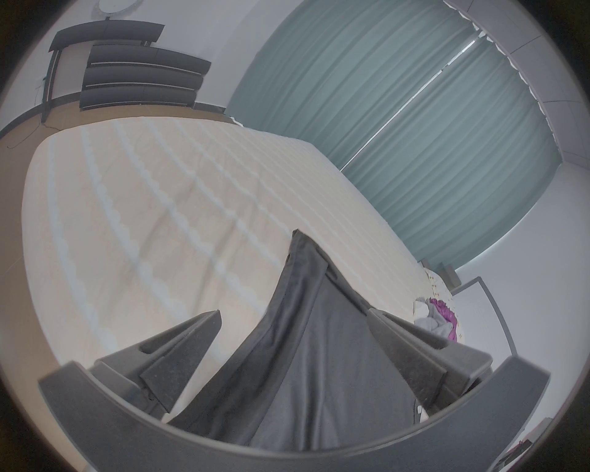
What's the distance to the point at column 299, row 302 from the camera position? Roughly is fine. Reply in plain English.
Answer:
Looks like 226 mm.
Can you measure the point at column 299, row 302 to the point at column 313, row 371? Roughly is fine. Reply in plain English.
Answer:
Somewhere around 100 mm.
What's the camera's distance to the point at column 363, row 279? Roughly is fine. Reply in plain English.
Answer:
396 mm, roughly.
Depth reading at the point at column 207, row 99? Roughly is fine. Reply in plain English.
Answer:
The depth is 1322 mm.
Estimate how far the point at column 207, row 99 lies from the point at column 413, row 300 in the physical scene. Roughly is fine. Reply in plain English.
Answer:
It's about 2499 mm.
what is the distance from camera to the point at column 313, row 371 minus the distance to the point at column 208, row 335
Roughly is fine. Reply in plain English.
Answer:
About 92 mm further away.
